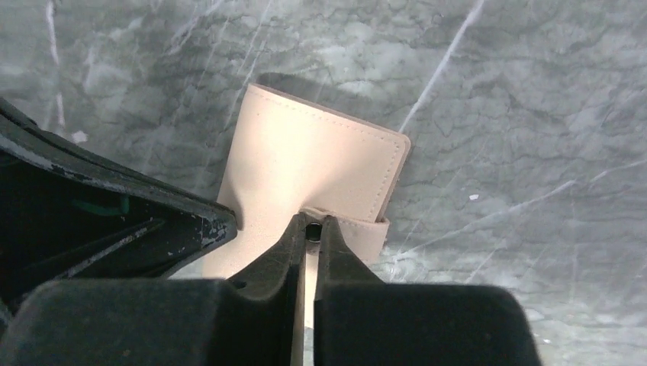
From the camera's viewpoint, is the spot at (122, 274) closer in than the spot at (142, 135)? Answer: yes
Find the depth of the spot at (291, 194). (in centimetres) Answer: about 15.1 cm
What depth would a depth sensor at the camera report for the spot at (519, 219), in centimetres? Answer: about 16.4 cm
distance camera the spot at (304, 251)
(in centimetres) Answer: about 10.0 cm
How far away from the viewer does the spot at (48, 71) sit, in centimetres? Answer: about 16.1 cm
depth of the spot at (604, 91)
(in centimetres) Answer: about 14.5 cm
